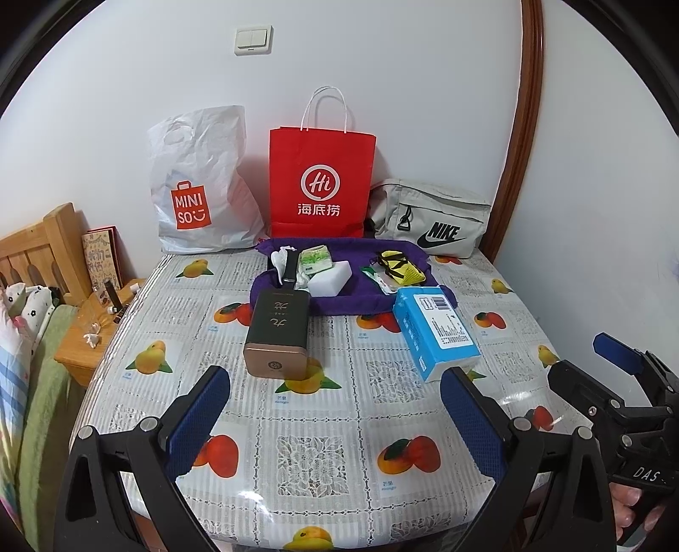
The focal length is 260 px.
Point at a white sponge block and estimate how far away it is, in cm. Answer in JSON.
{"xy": [329, 282], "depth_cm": 42.9}
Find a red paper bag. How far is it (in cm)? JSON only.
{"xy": [319, 169], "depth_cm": 51.4}
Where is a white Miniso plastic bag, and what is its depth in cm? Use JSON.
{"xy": [206, 207], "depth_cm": 45.4}
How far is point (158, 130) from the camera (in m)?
0.353
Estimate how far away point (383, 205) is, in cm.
61.7
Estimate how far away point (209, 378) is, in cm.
9.3
